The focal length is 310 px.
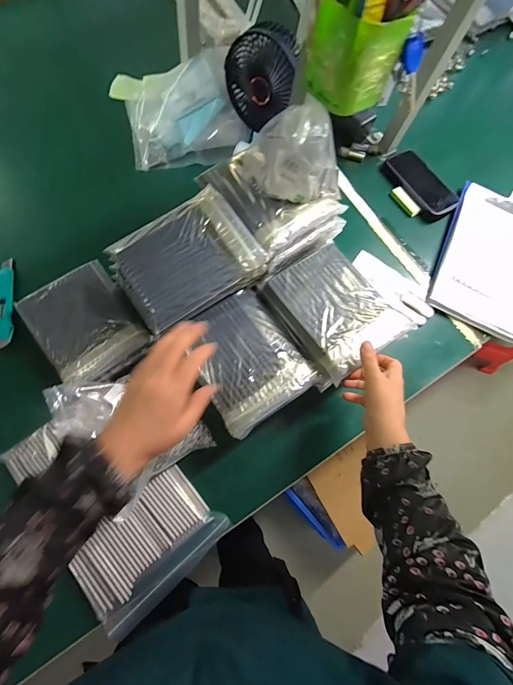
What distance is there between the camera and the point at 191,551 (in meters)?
0.42

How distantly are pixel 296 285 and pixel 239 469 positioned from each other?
0.32 m

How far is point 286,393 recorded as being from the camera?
0.43 meters

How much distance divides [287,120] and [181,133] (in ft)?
1.14

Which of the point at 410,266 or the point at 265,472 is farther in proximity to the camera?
the point at 410,266

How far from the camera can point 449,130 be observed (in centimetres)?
82.3

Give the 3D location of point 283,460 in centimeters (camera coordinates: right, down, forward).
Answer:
(4.4, 20.0, 50.9)

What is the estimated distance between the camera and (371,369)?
0.39m

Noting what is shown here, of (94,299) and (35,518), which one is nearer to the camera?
(35,518)

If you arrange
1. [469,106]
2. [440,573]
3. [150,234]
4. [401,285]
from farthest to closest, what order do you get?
[469,106] > [401,285] > [150,234] > [440,573]

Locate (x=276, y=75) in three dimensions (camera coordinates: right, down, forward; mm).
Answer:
(32, -453, 564)

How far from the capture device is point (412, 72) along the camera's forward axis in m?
0.38

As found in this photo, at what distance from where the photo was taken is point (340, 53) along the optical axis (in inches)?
13.86

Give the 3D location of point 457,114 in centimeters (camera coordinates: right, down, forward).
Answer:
(51.0, -57.4, 84.8)

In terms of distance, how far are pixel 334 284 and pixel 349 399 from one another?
17.2cm

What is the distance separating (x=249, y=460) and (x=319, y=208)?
41.9cm

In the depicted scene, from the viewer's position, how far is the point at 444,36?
55.2 centimetres

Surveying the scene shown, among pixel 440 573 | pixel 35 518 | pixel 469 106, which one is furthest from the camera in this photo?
pixel 469 106

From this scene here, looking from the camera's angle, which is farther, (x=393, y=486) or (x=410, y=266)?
(x=410, y=266)

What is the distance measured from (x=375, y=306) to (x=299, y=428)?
0.744ft

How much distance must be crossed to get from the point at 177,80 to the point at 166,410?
68.2cm

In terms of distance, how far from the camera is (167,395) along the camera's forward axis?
28.6cm

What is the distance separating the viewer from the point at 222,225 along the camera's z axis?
449mm
